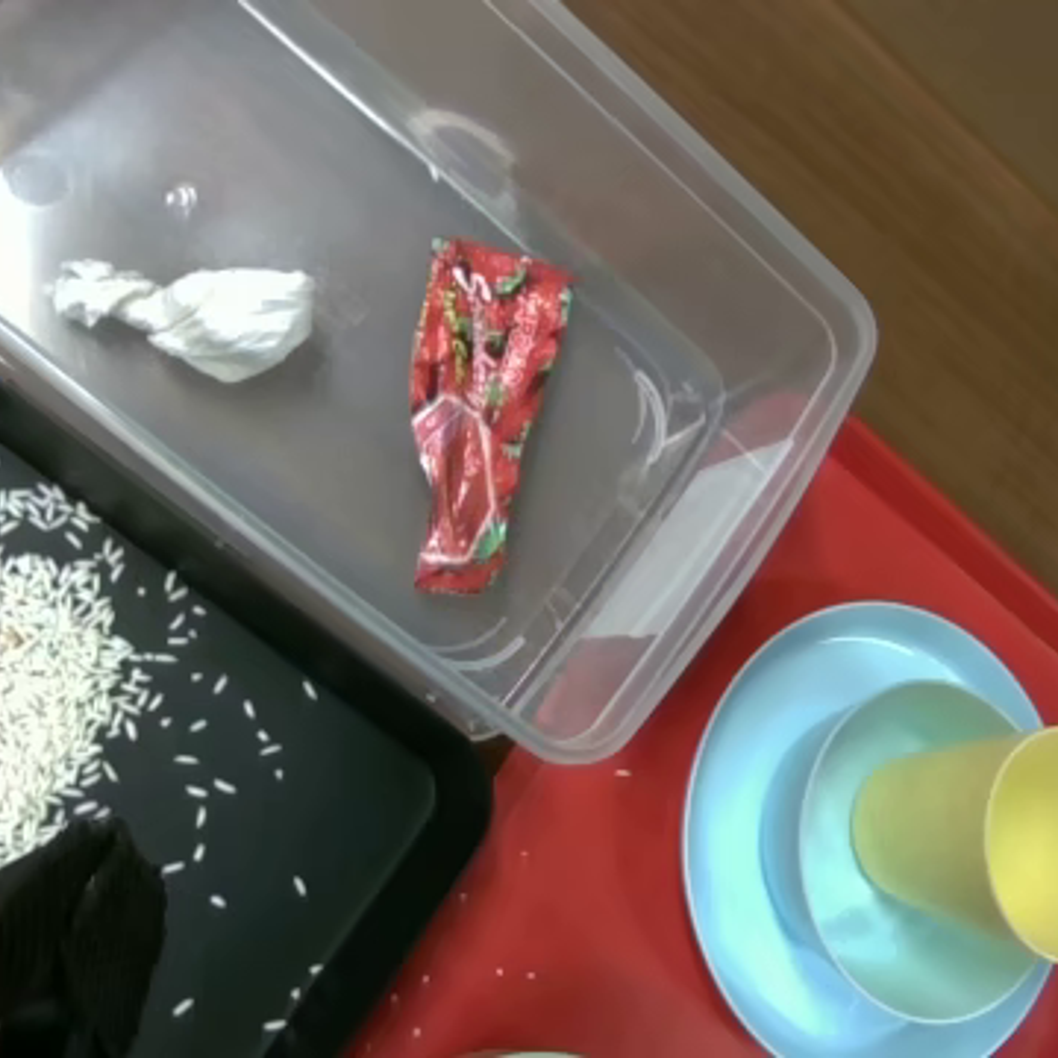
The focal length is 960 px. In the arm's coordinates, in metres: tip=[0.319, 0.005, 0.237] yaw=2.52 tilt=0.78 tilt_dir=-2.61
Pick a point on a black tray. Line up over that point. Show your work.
Black tray: at (368, 824)
Where the gripper would land: (336, 795)
Gap right in the picture ≈ 0.011 m
Gap up in the picture ≈ -0.009 m
Picture right, in the arm's axes = (cos(yaw), sin(yaw)) = (cos(2.52), sin(2.52)) = (-0.813, 0.582)
Picture up, in the arm's axes = (-sin(yaw), cos(yaw)) = (-0.582, -0.813)
Move = gap right × picture right + gap up × picture up = 0.011 × (-0.813, 0.582) + (-0.009) × (-0.582, -0.813) = (-0.004, 0.014) m
Target = tip + move = (0.319, 0.005) + (-0.004, 0.014) = (0.315, 0.019) m
Length of the move = √((-0.004)² + 0.014²) = 0.015 m
Lined up to begin with (within 0.02 m)? 0.015 < 0.02, so yes
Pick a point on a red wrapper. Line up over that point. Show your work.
Red wrapper: at (492, 318)
Where the gripper would land: (336, 795)
Gap right in the picture ≈ 0.042 m
Gap up in the picture ≈ 0.173 m
Picture right, in the arm's axes = (cos(yaw), sin(yaw)) = (cos(2.52), sin(2.52)) = (-0.813, 0.582)
Picture up, in the arm's axes = (-sin(yaw), cos(yaw)) = (-0.582, -0.813)
Move = gap right × picture right + gap up × picture up = 0.042 × (-0.813, 0.582) + 0.173 × (-0.582, -0.813) = (-0.135, -0.116) m
Target = tip + move = (0.319, 0.005) + (-0.135, -0.116) = (0.184, -0.111) m
Length of the move = √((-0.135)² + (-0.116)²) = 0.178 m
Lined up to begin with (within 0.02 m)? 0.178 ≥ 0.02, so no
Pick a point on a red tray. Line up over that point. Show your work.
Red tray: at (559, 968)
Where the gripper would land: (336, 795)
Gap right in the picture ≈ 0.080 m
Gap up in the picture ≈ -0.058 m
Picture right, in the arm's axes = (cos(yaw), sin(yaw)) = (cos(2.52), sin(2.52)) = (-0.813, 0.582)
Picture up, in the arm's axes = (-sin(yaw), cos(yaw)) = (-0.582, -0.813)
Move = gap right × picture right + gap up × picture up = 0.080 × (-0.813, 0.582) + (-0.058) × (-0.582, -0.813) = (-0.031, 0.094) m
Target = tip + move = (0.319, 0.005) + (-0.031, 0.094) = (0.288, 0.099) m
Length of the move = √((-0.031)² + 0.094²) = 0.099 m
Lined up to begin with (within 0.02 m)? 0.099 ≥ 0.02, so no
